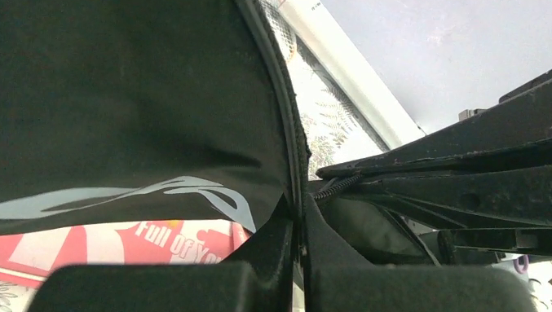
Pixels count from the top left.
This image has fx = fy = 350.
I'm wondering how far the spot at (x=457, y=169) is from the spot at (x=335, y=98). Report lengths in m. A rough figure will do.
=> ~0.49 m
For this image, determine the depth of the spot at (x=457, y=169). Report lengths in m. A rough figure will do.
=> ~0.15 m
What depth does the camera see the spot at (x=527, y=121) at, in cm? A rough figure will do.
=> ~12 cm
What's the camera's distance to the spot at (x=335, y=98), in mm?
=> ~623 mm
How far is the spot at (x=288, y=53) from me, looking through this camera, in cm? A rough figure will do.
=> ~59 cm
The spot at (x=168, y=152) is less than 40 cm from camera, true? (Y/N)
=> Y
